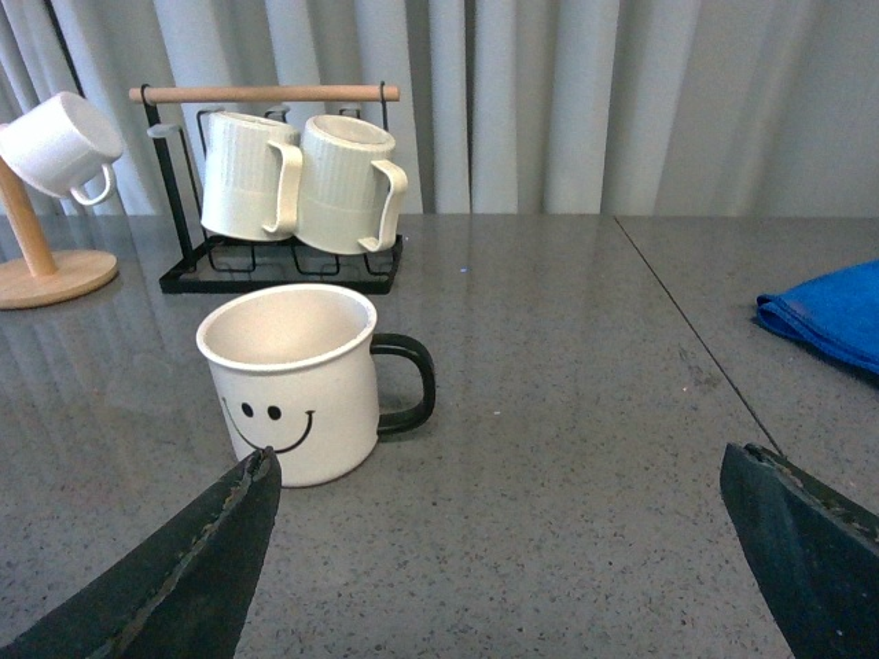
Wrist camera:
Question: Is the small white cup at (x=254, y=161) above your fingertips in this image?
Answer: Yes.

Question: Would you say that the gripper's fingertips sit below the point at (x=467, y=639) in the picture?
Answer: No.

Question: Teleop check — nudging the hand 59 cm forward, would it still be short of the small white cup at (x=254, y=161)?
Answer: No

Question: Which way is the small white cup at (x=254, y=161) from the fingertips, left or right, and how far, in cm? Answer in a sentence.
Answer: The arm's lateral step to align the jaws with the small white cup at (x=254, y=161) is 16.5 cm left.

